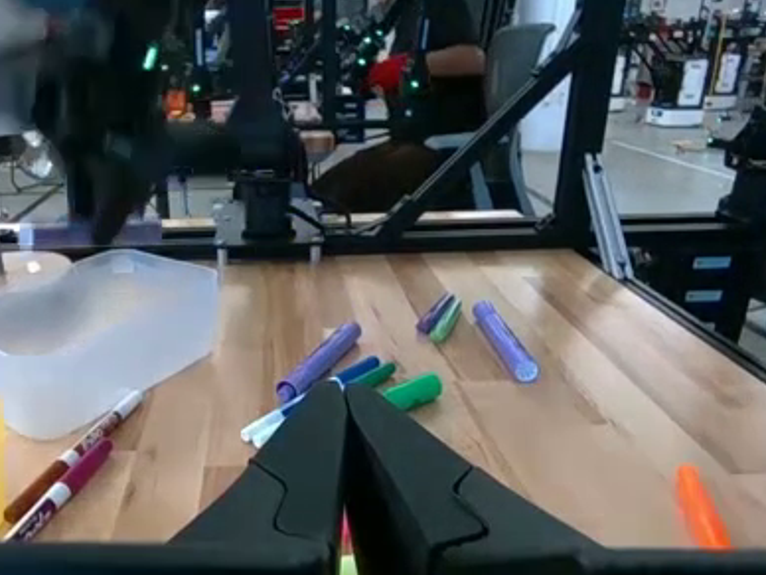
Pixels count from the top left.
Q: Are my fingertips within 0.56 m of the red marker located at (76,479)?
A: Yes
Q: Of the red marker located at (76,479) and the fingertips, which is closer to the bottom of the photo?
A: The red marker located at (76,479)
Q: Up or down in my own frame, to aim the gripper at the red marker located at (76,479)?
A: Down
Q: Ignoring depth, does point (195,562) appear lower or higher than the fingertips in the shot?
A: Lower
